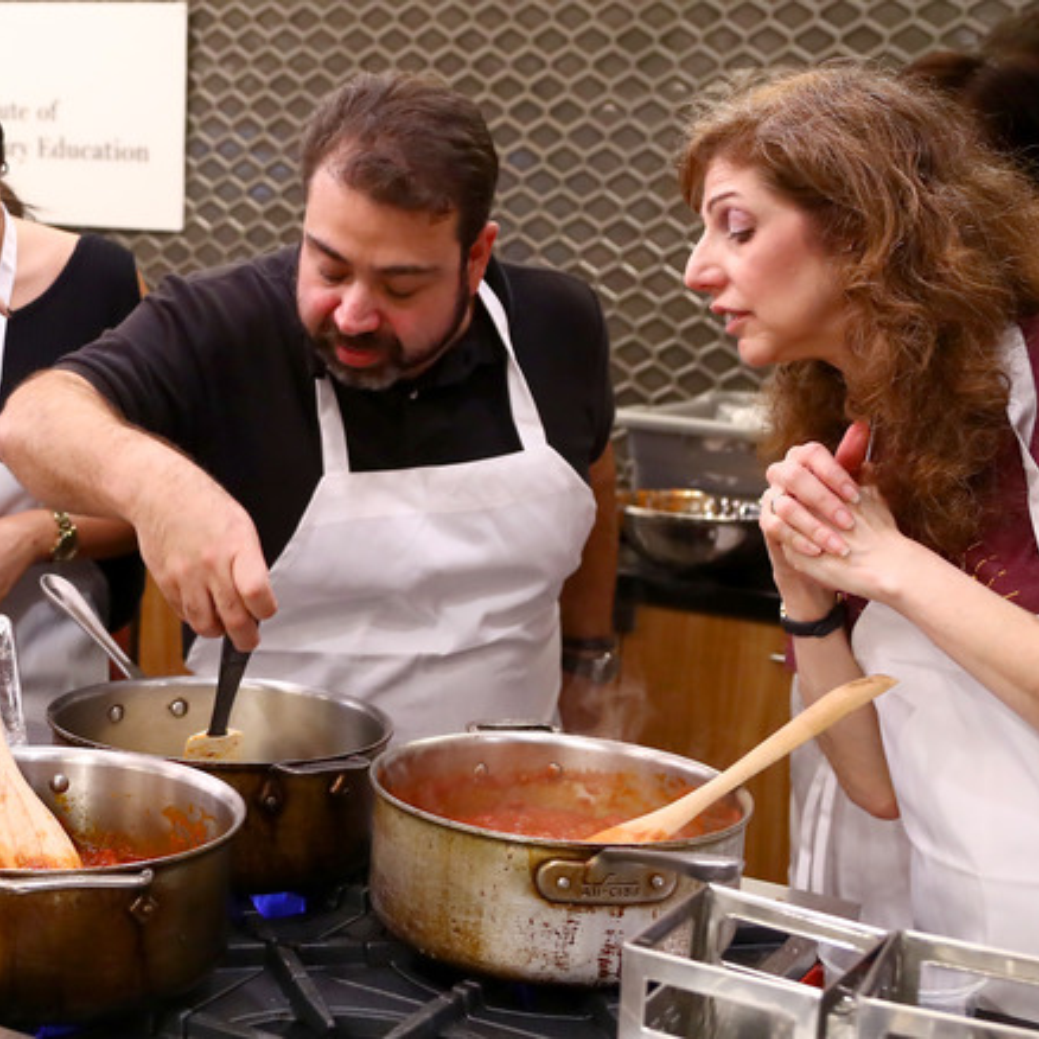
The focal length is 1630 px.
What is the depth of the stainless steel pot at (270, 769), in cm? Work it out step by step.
Edges: (46, 724), (369, 787)
True span parallel to the image plane ≈ 34.8 cm
Apparent span = √((369 - 46)² + (787 - 724)²) = 329 px
Depth = focal length × true span / apparent span = 1630 × 34.8 / 329 = 172.4 cm
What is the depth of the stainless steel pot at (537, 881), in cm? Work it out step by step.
Edges: (369, 831), (739, 884)
True span parallel to the image plane ≈ 30.8 cm
Apparent span = √((739 - 369)² + (884 - 831)²) = 374 px
Depth = focal length × true span / apparent span = 1630 × 30.8 / 374 = 134.2 cm
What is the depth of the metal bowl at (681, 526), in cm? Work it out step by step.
Edges: (622, 530), (758, 530)
True span parallel to the image plane ≈ 26.8 cm
Apparent span = 758 - 622 = 136 px
Depth = focal length × true span / apparent span = 1630 × 26.8 / 136 = 321.2 cm
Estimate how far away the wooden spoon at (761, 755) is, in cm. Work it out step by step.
Edges: (620, 844), (891, 679)
True span parallel to the image plane ≈ 28.5 cm
Apparent span = √((891 - 620)² + (844 - 679)²) = 317 px
Depth = focal length × true span / apparent span = 1630 × 28.5 / 317 = 146.5 cm
